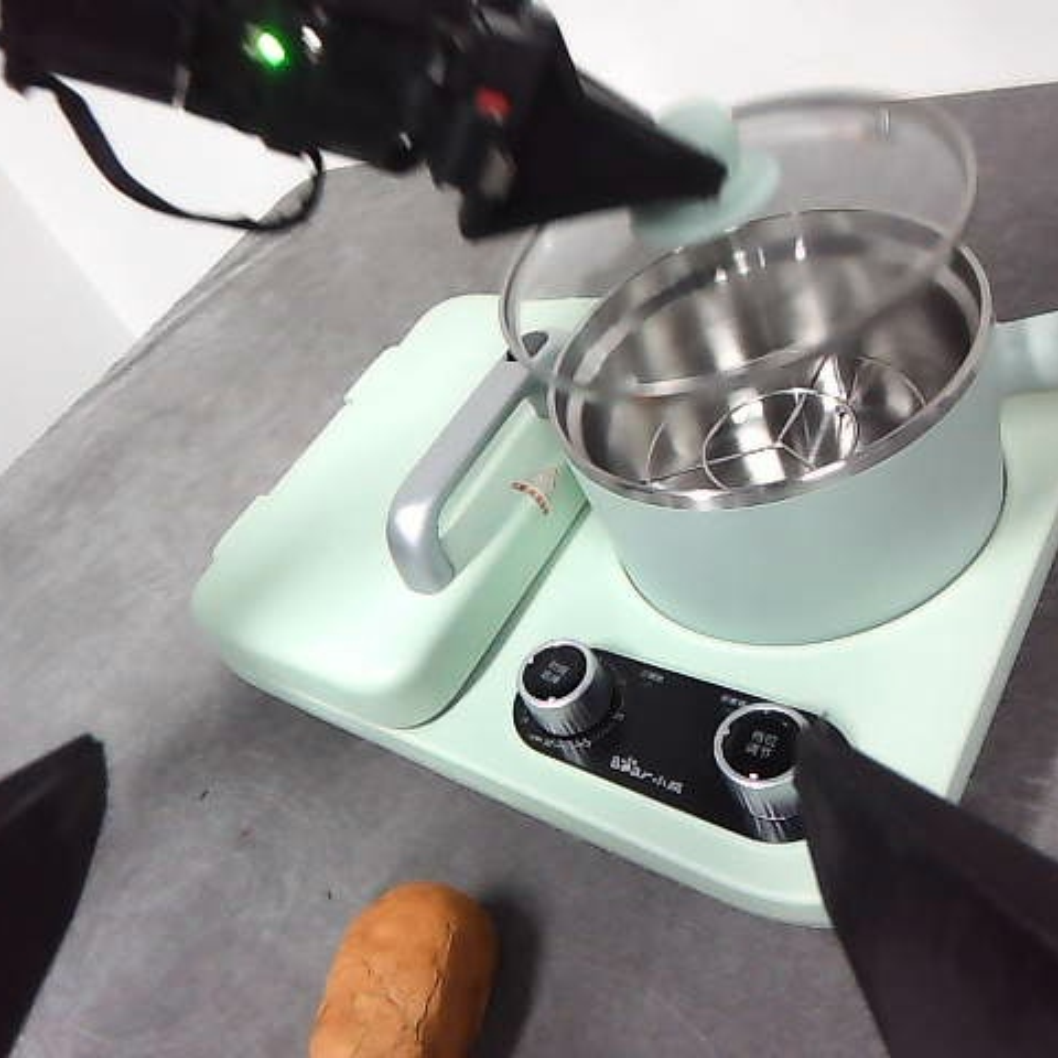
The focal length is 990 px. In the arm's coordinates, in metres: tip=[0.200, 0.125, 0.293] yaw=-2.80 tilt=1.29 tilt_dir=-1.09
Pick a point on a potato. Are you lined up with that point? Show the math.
Potato: at (415, 959)
Where the gripper would land if it went straight down: below the picture
Gap right in the picture ~ -0.123 m
Gap up in the picture ~ 0.107 m
Picture right, in the arm's axes = (cos(yaw), sin(yaw)) = (cos(-2.80), sin(-2.80)) = (-0.942, -0.335)
Picture up, in the arm's axes = (-sin(yaw), cos(yaw)) = (0.335, -0.942)
Move = gap right * picture right + gap up * picture up = -0.123 * (-0.942, -0.335) + 0.107 * (0.335, -0.942) = (0.152, -0.060) m
Target = tip + move = (0.200, 0.125) + (0.152, -0.060) = (0.352, 0.065) m
Distance to move = sqrt(0.152**2 + (-0.060)**2) = 0.163 m
Lined up (within 0.02 m)? 0.163 >= 0.02, so no
